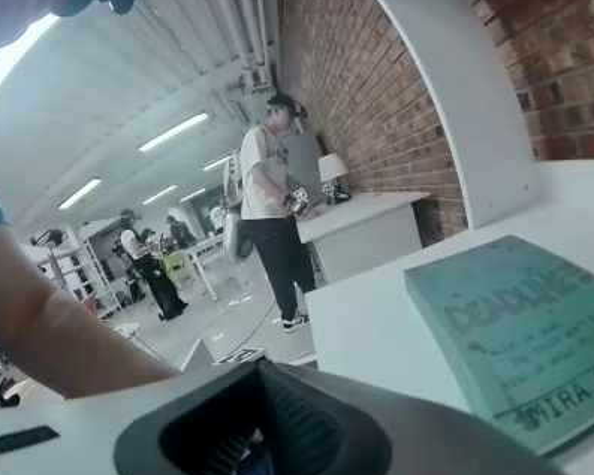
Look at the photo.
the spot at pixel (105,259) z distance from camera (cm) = 381.2
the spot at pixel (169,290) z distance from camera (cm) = 268.6
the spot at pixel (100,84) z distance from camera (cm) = 164.1
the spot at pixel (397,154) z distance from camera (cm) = 113.6
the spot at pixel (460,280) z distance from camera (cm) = 24.0
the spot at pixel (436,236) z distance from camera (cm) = 106.5
